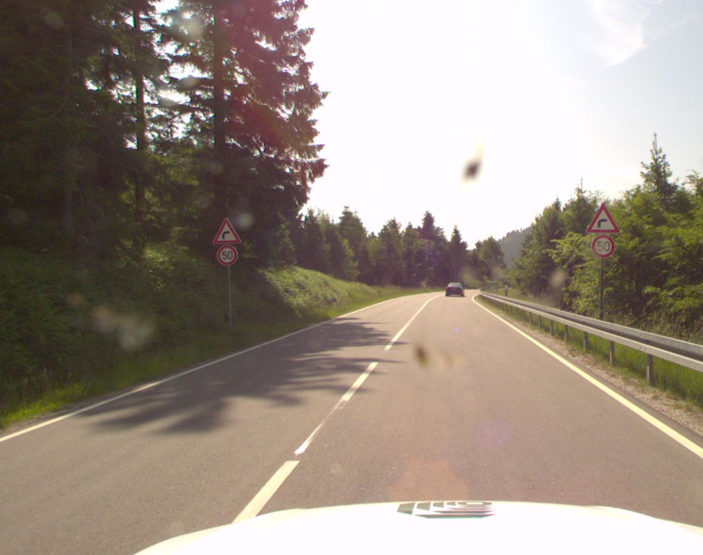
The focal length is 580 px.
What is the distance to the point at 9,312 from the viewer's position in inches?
494

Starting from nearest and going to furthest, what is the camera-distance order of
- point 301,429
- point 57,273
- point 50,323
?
1. point 301,429
2. point 50,323
3. point 57,273

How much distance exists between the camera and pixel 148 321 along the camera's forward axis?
15483 mm

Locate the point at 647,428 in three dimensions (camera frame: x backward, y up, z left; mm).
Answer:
(-5464, -1514, -3011)

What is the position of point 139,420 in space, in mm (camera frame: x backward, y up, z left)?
(-7354, -1688, 2431)

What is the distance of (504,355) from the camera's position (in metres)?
11.3

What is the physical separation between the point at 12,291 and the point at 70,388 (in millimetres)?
4048

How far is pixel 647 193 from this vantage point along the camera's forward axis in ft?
76.9

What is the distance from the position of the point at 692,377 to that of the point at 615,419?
2108 mm

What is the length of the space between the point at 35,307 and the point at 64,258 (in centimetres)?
498

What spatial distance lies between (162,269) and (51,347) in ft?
28.6

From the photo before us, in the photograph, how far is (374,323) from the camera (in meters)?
20.9

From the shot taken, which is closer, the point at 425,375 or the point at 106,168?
the point at 425,375

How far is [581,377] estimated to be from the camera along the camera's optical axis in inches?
334

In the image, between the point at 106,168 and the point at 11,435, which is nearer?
the point at 11,435

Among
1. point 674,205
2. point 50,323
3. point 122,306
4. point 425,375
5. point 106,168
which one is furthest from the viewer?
point 674,205

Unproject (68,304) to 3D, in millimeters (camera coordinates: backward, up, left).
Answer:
(-14544, -640, 6336)

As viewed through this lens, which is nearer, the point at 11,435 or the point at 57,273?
the point at 11,435

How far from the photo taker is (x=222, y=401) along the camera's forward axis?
8.09m

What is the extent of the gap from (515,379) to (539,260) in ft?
126

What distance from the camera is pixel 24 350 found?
40.2 feet

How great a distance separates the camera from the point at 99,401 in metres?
9.02

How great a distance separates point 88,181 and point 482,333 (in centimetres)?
1305
